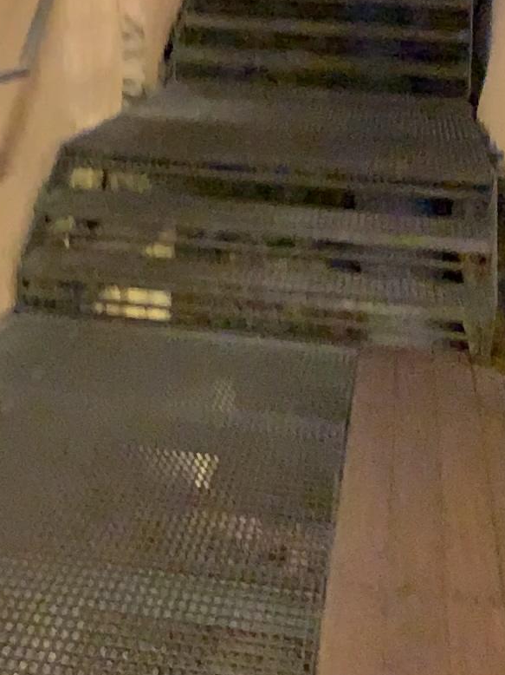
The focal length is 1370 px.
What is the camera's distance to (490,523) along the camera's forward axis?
333 centimetres

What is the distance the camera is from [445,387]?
428 cm

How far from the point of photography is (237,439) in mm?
3727

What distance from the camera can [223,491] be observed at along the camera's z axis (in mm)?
3383
